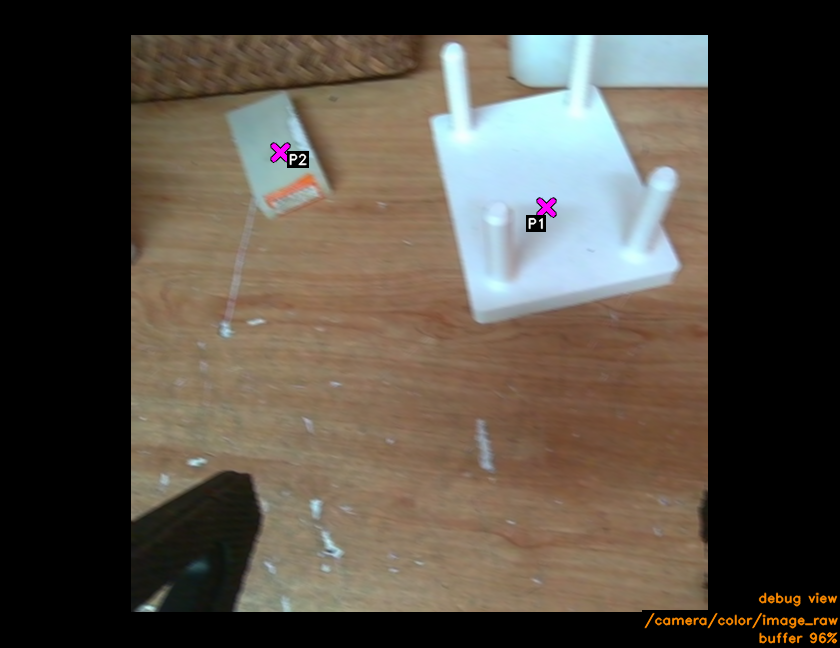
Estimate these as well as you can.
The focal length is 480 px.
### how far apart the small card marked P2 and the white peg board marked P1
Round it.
19 cm

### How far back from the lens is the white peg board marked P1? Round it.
29 cm, roughly.

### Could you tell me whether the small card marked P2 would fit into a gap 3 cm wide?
No.

